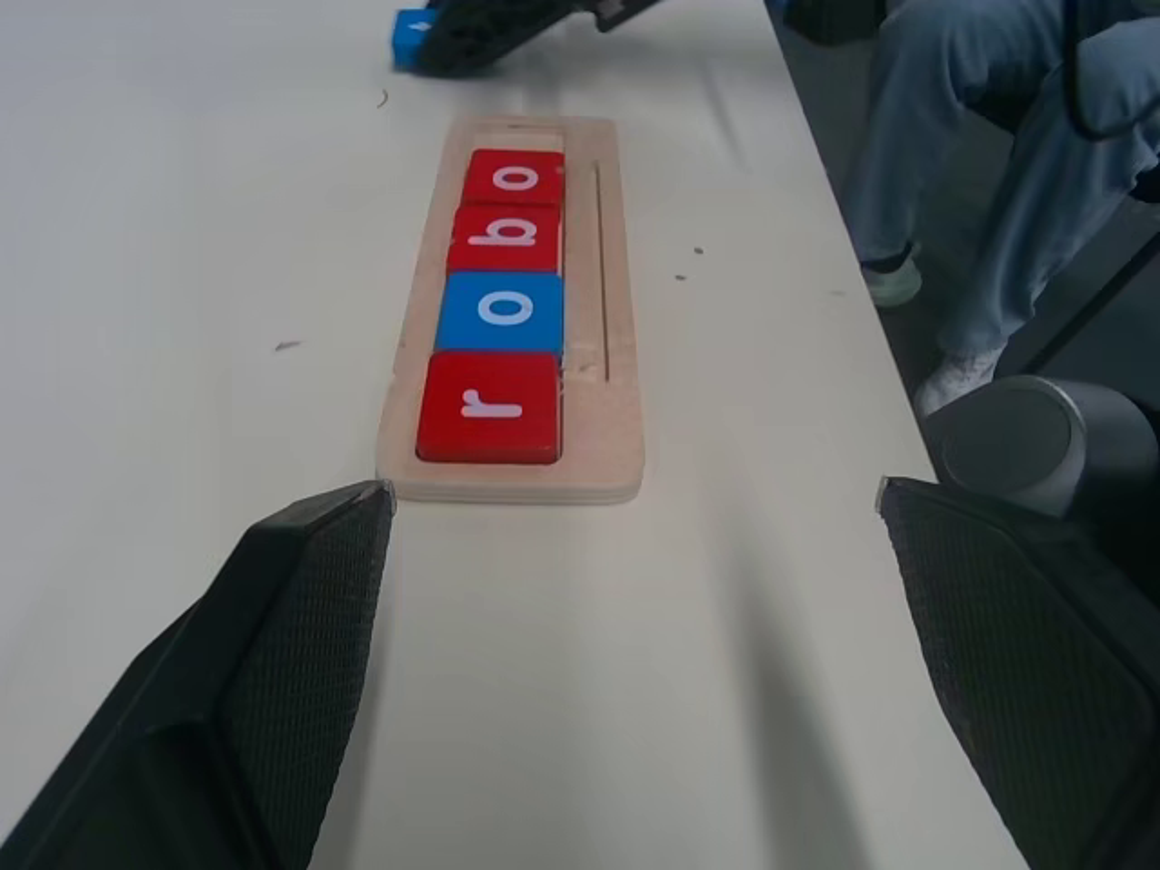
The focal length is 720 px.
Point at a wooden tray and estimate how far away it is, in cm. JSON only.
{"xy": [599, 470], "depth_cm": 18.0}
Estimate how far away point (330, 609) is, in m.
0.08
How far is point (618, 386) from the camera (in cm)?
19.9
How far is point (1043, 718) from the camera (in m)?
0.07
